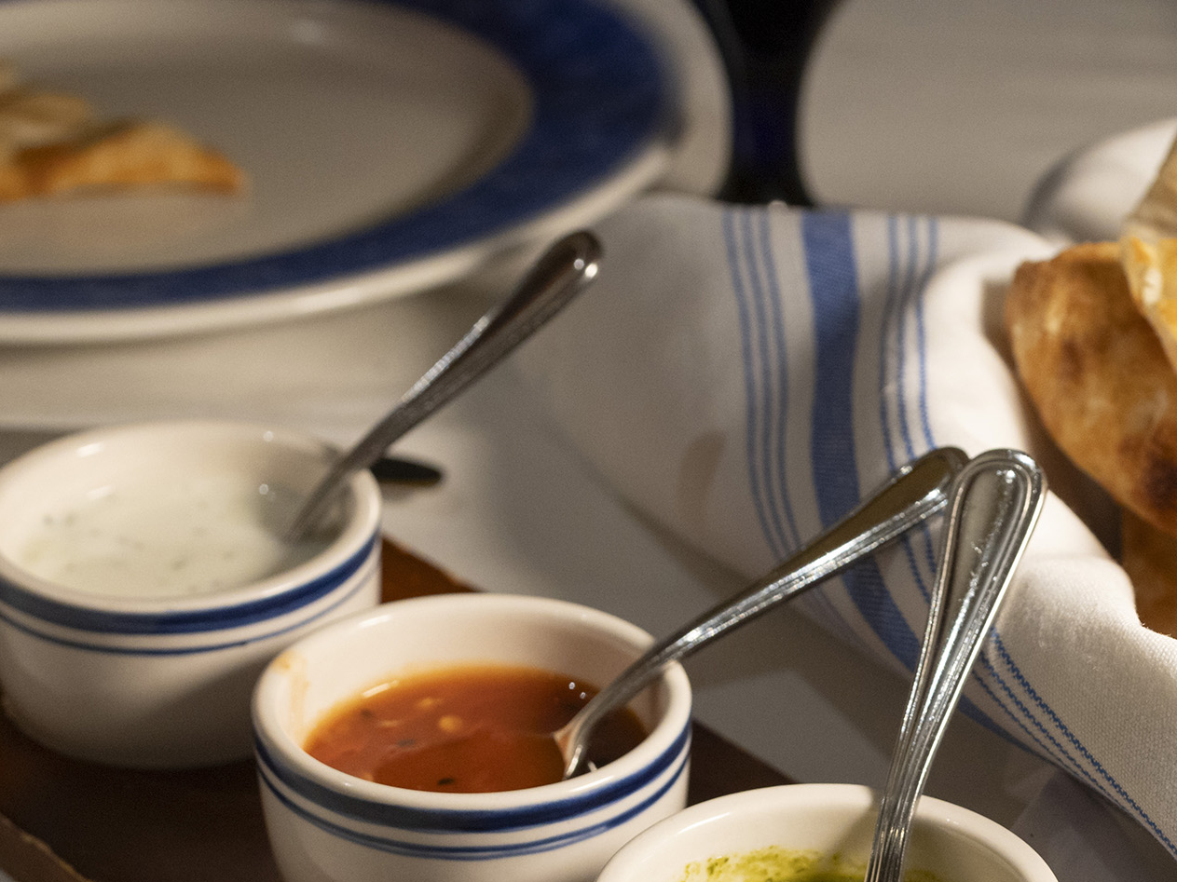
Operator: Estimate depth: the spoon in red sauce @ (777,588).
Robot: 56.8 cm
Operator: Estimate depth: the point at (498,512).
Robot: 73.1 cm
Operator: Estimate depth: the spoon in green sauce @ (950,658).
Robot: 54.0 cm
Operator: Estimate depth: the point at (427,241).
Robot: 77.1 cm
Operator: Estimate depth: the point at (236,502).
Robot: 64.1 cm
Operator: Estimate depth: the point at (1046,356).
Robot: 62.3 cm
